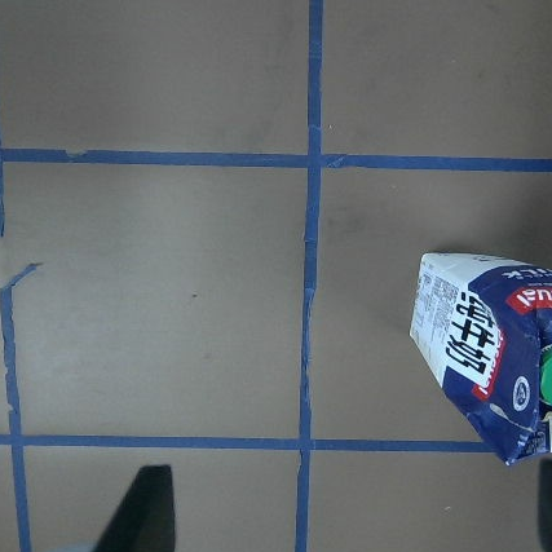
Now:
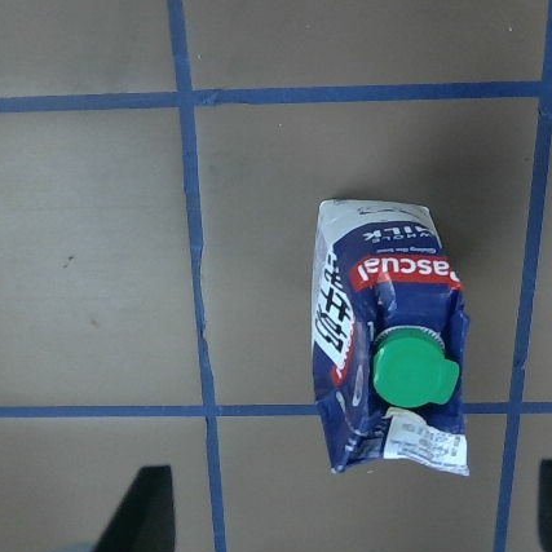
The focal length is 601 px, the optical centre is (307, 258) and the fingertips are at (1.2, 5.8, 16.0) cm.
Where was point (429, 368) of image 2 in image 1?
out of view
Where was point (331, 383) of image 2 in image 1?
[476, 399]
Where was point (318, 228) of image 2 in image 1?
[425, 275]
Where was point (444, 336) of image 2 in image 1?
out of view
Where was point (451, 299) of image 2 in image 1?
out of view
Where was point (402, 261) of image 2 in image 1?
out of view
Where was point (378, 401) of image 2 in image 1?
[543, 405]
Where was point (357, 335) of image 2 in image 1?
[506, 356]
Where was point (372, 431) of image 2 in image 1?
[536, 431]
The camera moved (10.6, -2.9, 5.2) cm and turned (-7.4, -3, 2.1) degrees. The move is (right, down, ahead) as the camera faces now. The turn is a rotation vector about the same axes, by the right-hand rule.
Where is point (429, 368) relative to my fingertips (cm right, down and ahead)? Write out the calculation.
Match in image 1: out of view, so can't triangulate
Estimated depth: about 24.4 cm
Right of the camera = (x - centre x) * depth / focal length = (429 - 307) * 24.4 / 601 = 5.0 cm
Down from the camera = (y - centre y) * depth / focal length = (368 - 258) * 24.4 / 601 = 4.5 cm
Offset = (right, down, depth) - fingertips = (5.0, 4.5, 24.4) - (1.2, 5.8, 16.0) = (3.8, -1.3, 8.4) cm
Is that point where the fingertips would close? no
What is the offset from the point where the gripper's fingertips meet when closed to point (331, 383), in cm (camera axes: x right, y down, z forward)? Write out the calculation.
Match in image 1: (476, 399)
Lens distortion: small
Corrected for the turn = (476, 399) rotated by (7.4, 3, -2.1) degrees = (510, 314)
Parallax in x = 510 - 331 = 179 px
Pixels from centre = 510 - 307 = 203 px
Depth = (focal length * move right - pixels from centre * move ahead) / parallax = (601 * 10.6 - 203 * 5.2) / 179 = (6370.6 - 1055.6) / 179 = 5315 / 179 = 29.7 cm
Right of the camera = (x - centre x) * depth / focal length = (331 - 307) * 29.7 / 601 = 1.2 cm
Down from the camera = (y - centre y) * depth / focal length = (383 - 258) * 29.7 / 601 = 6.2 cm
Offset = (right, down, depth) - fingertips = (1.2, 6.2, 29.7) - (1.2, 5.8, 16.0) = (0.0, 0.4, 13.7) cm
Is that point where the fingertips would close? no
